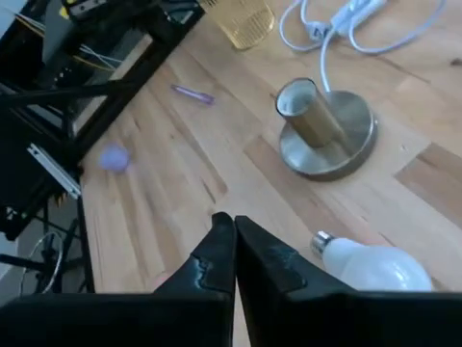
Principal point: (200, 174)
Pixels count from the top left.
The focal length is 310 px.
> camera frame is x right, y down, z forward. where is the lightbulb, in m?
(0.117, 0.063, 0.224)
